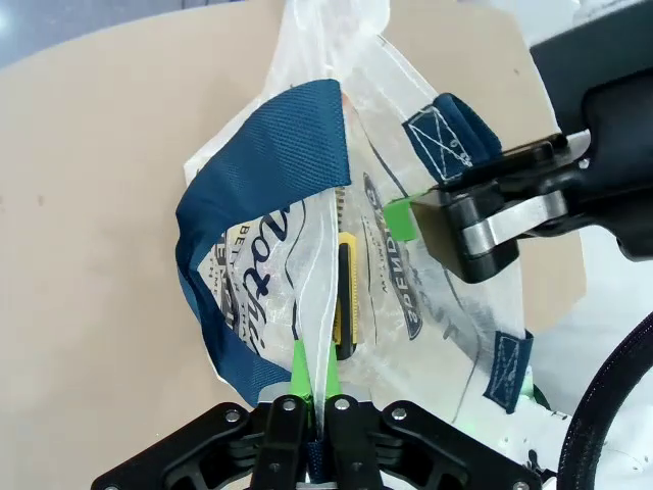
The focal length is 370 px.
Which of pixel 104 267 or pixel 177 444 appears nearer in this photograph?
pixel 177 444

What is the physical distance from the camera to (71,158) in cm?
33.0

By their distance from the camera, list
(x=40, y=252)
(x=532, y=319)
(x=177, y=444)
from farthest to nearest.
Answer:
(x=532, y=319) → (x=40, y=252) → (x=177, y=444)

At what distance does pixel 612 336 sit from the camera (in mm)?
719

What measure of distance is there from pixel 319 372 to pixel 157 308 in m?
0.299

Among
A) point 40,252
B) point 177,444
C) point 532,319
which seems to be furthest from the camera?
point 532,319

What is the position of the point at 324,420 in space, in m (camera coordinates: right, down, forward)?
(0.002, 0.048, 0.099)

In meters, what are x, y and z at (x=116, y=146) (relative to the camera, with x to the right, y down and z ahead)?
(-0.219, -0.115, 0.350)

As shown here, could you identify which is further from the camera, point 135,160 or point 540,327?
point 540,327

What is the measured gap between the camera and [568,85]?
7.6cm

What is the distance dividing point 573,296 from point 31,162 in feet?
3.088

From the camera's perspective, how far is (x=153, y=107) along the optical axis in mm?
364

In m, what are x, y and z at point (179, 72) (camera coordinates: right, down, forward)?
(-0.161, -0.208, 0.373)

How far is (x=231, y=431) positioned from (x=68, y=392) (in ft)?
1.171

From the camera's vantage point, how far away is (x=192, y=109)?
0.380 metres

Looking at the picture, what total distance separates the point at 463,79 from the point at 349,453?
609mm

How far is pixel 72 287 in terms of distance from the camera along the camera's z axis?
0.330m

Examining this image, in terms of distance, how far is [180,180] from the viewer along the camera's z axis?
1.233 feet

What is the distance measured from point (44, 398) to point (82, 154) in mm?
274

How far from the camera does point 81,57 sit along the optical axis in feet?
1.072

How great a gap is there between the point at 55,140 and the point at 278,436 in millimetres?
402

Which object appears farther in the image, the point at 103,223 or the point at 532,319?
the point at 532,319

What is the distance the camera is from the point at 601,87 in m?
0.069
